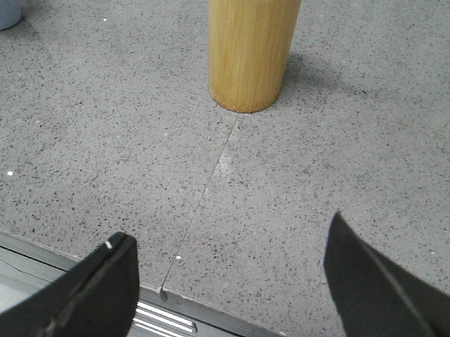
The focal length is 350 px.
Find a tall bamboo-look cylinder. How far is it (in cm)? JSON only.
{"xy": [250, 31], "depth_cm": 28.8}
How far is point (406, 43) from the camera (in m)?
0.45
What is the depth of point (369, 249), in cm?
9.4
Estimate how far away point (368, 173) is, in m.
0.33
